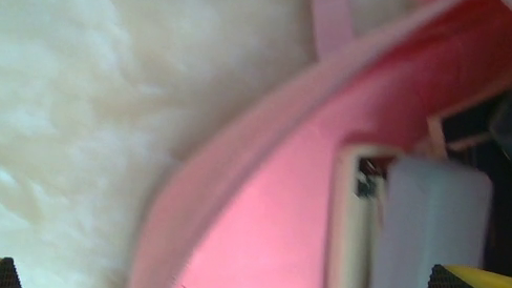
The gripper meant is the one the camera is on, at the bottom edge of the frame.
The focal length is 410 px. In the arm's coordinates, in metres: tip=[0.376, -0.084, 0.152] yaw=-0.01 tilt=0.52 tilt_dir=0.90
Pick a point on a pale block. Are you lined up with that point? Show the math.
Pale block: at (421, 245)
Where the gripper would land: (137, 183)
Gap right in the picture ≈ 0.096 m
Gap up in the picture ≈ -0.012 m
Picture right, in the arm's axes = (cos(yaw), sin(yaw)) = (cos(-0.01), sin(-0.01)) = (1.000, -0.010)
Picture up, in the arm's axes = (-sin(yaw), cos(yaw)) = (0.010, 1.000)
Move = gap right × picture right + gap up × picture up = 0.096 × (1.000, -0.010) + (-0.012) × (0.010, 1.000) = (0.096, -0.013) m
New position = tip + move = (0.376, -0.084) + (0.096, -0.013) = (0.472, -0.097) m
Length of the move = √(0.096² + (-0.013)²) = 0.097 m
Lined up (within 0.02 m)? 0.097 ≥ 0.02, so no
